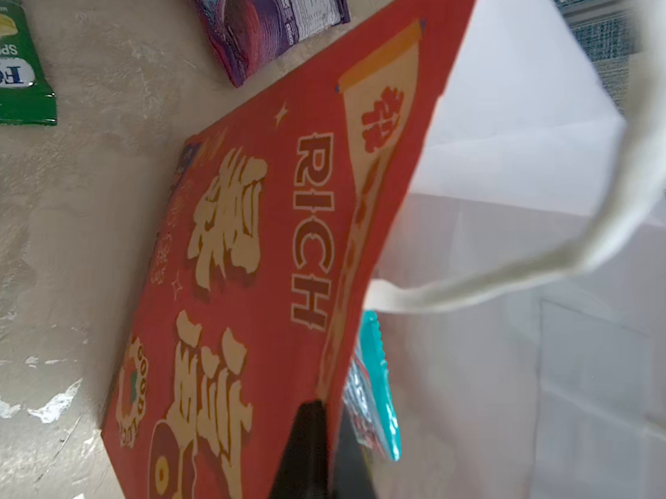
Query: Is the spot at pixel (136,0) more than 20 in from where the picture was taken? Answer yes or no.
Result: No
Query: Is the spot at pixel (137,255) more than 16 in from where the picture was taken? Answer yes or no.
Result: No
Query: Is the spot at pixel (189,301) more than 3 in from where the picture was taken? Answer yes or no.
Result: Yes
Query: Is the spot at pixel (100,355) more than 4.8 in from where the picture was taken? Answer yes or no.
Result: Yes
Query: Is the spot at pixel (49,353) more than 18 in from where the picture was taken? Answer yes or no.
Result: No
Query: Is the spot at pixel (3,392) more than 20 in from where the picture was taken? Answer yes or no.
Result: No
